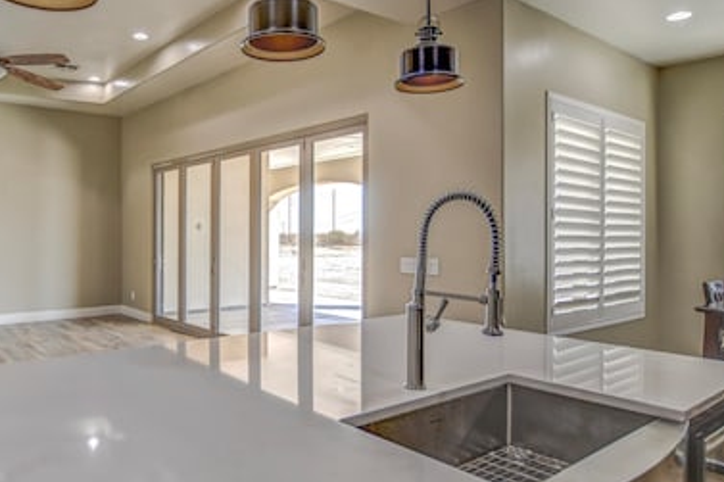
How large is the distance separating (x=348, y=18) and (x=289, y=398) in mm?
3896

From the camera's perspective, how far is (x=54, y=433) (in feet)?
3.44

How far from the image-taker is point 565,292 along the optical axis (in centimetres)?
429

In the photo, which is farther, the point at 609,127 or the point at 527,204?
the point at 609,127

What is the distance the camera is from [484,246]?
12.6 ft

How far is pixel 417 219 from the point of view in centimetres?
415

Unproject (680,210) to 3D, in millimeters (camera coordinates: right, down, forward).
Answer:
(2704, -283, 5494)

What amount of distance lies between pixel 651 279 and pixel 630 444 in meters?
4.57

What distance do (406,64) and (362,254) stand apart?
2.51 meters

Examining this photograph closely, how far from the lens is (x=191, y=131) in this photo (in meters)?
6.53

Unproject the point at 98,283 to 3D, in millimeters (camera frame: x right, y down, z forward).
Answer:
(-3958, 639, 7923)

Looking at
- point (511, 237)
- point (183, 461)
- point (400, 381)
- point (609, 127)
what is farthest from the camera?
point (609, 127)

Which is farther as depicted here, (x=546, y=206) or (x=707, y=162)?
(x=707, y=162)

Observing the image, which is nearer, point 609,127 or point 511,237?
point 511,237

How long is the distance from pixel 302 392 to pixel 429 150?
2916mm

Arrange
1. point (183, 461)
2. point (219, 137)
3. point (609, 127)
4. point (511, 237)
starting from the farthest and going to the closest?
point (219, 137), point (609, 127), point (511, 237), point (183, 461)

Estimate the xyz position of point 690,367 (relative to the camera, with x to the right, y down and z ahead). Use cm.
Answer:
(98, 39, 197)

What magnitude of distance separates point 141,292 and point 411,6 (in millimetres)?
5657

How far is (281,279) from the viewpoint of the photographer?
549cm

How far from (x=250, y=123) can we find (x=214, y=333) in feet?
8.08

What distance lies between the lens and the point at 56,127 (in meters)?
7.41

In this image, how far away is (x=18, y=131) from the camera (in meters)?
7.05

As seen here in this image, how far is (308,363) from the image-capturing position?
1719 mm
